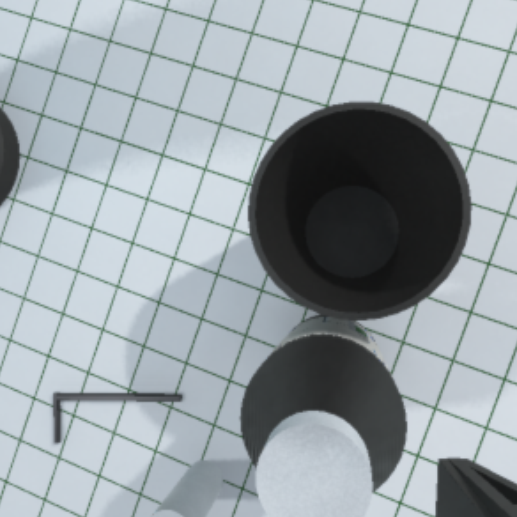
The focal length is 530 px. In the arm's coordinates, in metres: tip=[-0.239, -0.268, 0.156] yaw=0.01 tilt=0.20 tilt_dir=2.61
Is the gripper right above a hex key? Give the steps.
Hex key: pixel (105, 399)
Where the gripper would land: (264, 383)
Offset right in the image ≈ -0.120 m
Offset up in the image ≈ -0.043 m
Image right, in the arm's axes = (cos(yaw), sin(yaw)) = (cos(0.01), sin(0.01)) = (1.000, 0.010)
Image up, in the arm's axes = (-sin(yaw), cos(yaw)) = (-0.010, 1.000)
Move = offset right * image right + offset up * image up = -0.120 * (1.000, 0.010) + (-0.043) * (-0.010, 1.000) = (-0.120, -0.044) m
New position = tip + move = (-0.239, -0.268) + (-0.120, -0.044) = (-0.359, -0.312) m
Distance to move = sqrt((-0.120)^2 + (-0.044)^2) = 0.128 m
Lined up (within 0.02 m)? 0.128 >= 0.02, so no
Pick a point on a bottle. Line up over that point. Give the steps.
Bottle: pixel (319, 447)
Where the gripper would land: (264, 383)
Offset right in the image ≈ 0.021 m
Offset up in the image ≈ -0.005 m
Image right, in the arm's axes = (cos(yaw), sin(yaw)) = (cos(0.01), sin(0.01)) = (1.000, 0.010)
Image up, in the arm's axes = (-sin(yaw), cos(yaw)) = (-0.010, 1.000)
Move = offset right * image right + offset up * image up = 0.021 * (1.000, 0.010) + (-0.005) * (-0.010, 1.000) = (0.021, -0.005) m
New position = tip + move = (-0.239, -0.268) + (0.021, -0.005) = (-0.218, -0.273) m
Distance to move = sqrt(0.021^2 + (-0.005)^2) = 0.022 m
Lined up before moving (within 0.02 m)? 0.022 >= 0.02, so no
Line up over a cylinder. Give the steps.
Cylinder: pixel (185, 510)
Where the gripper would land: (264, 383)
Offset right in the image ≈ -0.050 m
Offset up in the image ≈ -0.080 m
Image right, in the arm's axes = (cos(yaw), sin(yaw)) = (cos(0.01), sin(0.01)) = (1.000, 0.010)
Image up, in the arm's axes = (-sin(yaw), cos(yaw)) = (-0.010, 1.000)
Move = offset right * image right + offset up * image up = -0.050 * (1.000, 0.010) + (-0.080) * (-0.010, 1.000) = (-0.049, -0.081) m
New position = tip + move = (-0.239, -0.268) + (-0.049, -0.081) = (-0.288, -0.349) m
Distance to move = sqrt((-0.049)^2 + (-0.081)^2) = 0.095 m
Lined up before moving (within 0.02 m)? 0.095 >= 0.02, so no
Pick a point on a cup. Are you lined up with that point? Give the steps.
Cup: pixel (360, 211)
Where the gripper would land: (264, 383)
Offset right in the image ≈ 0.036 m
Offset up in the image ≈ 0.076 m
Image right, in the arm's axes = (cos(yaw), sin(yaw)) = (cos(0.01), sin(0.01)) = (1.000, 0.010)
Image up, in the arm's axes = (-sin(yaw), cos(yaw)) = (-0.010, 1.000)
Move = offset right * image right + offset up * image up = 0.036 * (1.000, 0.010) + 0.076 * (-0.010, 1.000) = (0.035, 0.076) m
New position = tip + move = (-0.239, -0.268) + (0.035, 0.076) = (-0.204, -0.192) m
Distance to move = sqrt(0.035^2 + 0.076^2) = 0.084 m
Lined up (within 0.02 m)? 0.084 >= 0.02, so no
